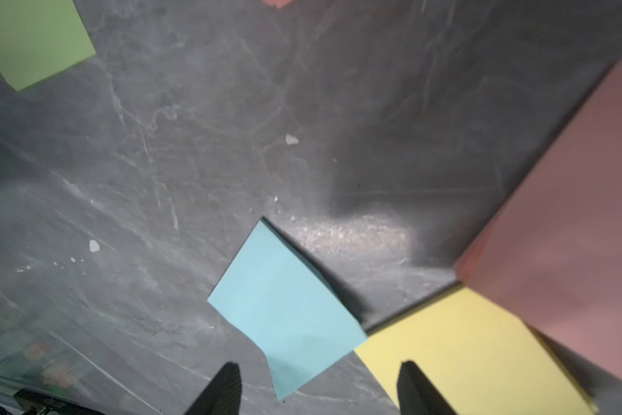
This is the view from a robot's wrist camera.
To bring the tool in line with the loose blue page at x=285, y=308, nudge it left.
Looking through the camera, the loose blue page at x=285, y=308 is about one hundred fifty-six millimetres away.
